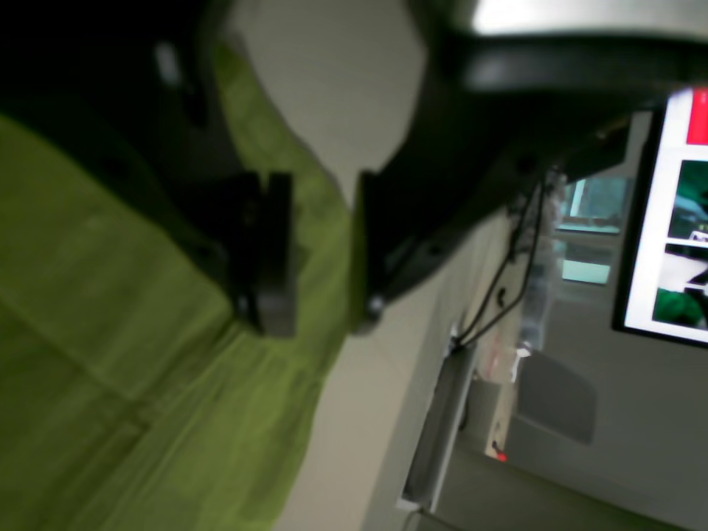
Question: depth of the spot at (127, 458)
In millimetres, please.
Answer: approximately 143 millimetres

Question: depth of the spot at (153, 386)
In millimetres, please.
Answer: approximately 148 millimetres

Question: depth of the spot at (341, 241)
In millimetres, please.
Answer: approximately 258 millimetres

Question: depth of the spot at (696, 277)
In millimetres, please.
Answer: approximately 558 millimetres

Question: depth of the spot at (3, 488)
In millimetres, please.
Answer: approximately 109 millimetres

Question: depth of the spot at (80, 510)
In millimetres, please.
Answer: approximately 130 millimetres

